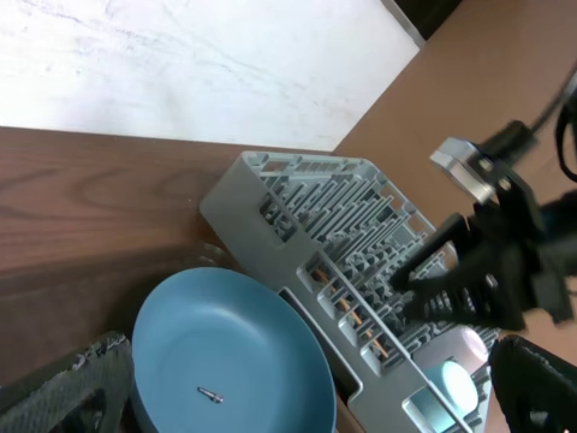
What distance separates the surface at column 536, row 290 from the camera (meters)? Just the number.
0.239

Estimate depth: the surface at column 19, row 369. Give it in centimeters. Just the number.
28.5

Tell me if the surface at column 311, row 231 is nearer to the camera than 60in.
Yes

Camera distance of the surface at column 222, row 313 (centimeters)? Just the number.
41.4

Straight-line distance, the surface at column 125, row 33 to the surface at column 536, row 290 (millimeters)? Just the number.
483

